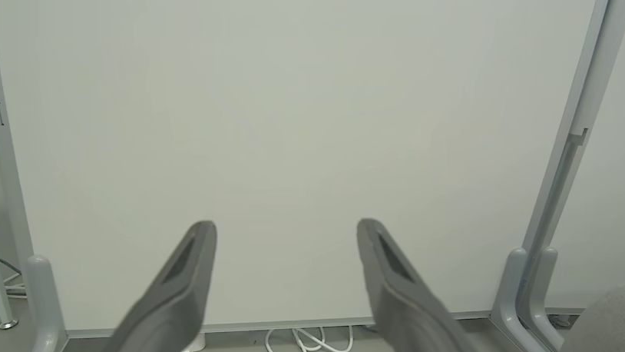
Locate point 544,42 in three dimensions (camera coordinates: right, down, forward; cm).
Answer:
(41.0, -23.5, 68.5)

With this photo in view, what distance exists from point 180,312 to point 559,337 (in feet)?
3.26

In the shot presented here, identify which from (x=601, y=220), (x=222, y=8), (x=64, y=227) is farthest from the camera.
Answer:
(x=601, y=220)

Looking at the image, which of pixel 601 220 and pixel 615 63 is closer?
pixel 615 63

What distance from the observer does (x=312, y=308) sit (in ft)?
2.56

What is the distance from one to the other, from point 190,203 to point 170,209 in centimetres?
3.7

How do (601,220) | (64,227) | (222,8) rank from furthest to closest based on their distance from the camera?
(601,220) > (64,227) > (222,8)

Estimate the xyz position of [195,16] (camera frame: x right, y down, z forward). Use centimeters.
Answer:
(-17.6, -24.1, 57.6)

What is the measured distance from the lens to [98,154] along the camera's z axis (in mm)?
611

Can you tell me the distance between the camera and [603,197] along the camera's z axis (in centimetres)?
81.8

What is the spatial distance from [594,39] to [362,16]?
442 mm

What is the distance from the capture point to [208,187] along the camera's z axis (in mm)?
659

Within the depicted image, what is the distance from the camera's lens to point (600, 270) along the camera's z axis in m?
0.89

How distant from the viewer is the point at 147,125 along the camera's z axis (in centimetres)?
61.1

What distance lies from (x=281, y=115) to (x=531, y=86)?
462 millimetres

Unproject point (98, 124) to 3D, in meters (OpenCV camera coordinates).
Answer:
(-0.345, -0.084, 0.597)

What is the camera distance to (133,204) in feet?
2.12

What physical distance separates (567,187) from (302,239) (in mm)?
564

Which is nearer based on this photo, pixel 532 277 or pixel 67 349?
pixel 67 349

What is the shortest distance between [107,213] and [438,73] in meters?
0.63

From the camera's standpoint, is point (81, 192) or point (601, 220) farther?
point (601, 220)

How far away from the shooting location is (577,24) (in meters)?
0.69

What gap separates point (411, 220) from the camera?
2.474 ft
